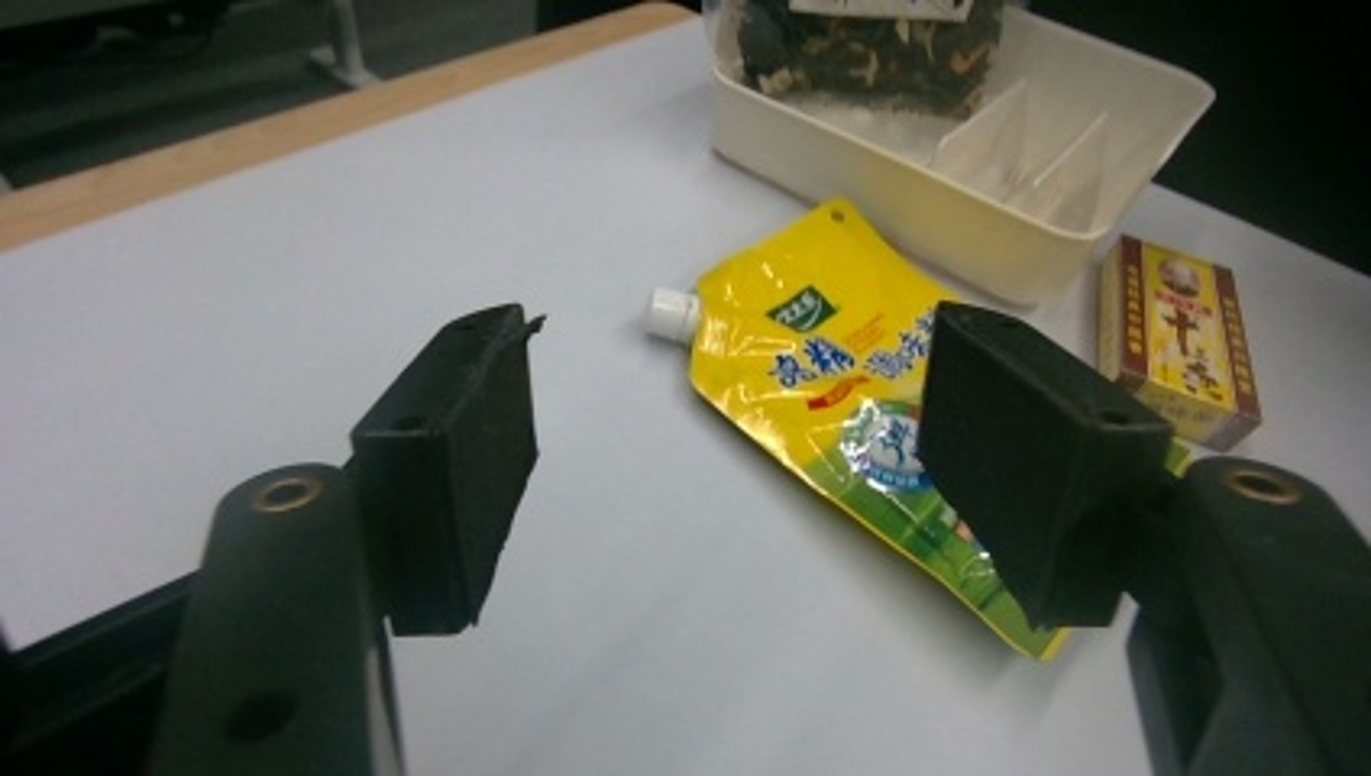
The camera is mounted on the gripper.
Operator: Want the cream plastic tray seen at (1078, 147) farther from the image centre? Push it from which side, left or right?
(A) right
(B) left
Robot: (B) left
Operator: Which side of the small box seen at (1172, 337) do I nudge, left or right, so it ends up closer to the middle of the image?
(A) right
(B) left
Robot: (A) right
